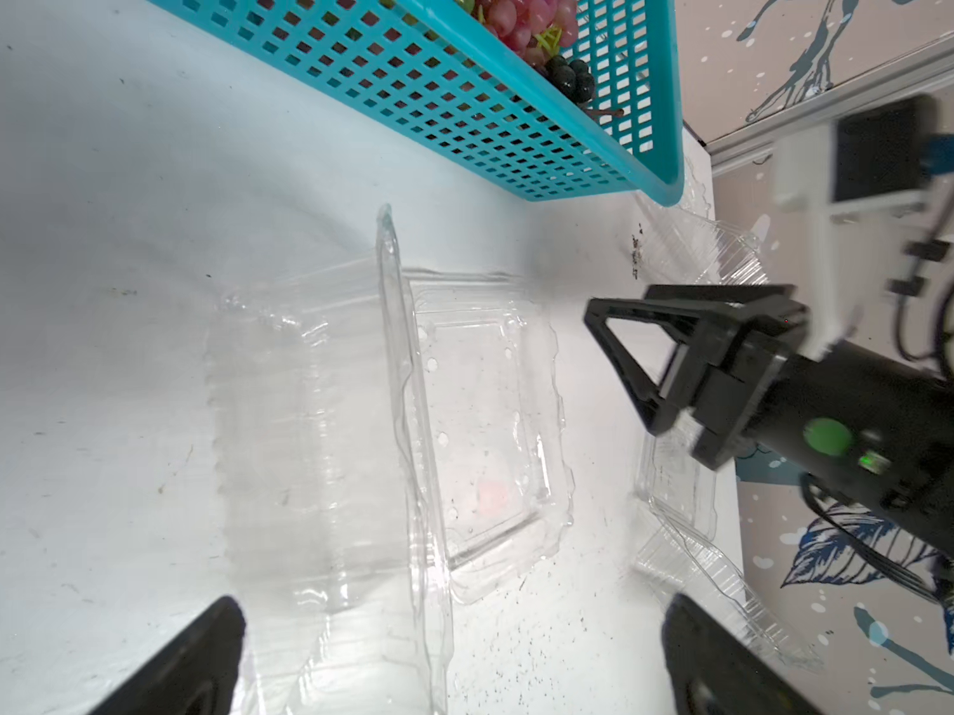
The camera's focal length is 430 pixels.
my fingertips and the teal basket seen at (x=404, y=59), less than 40 centimeters apart?
[A] Yes [B] No
Answer:
[A]
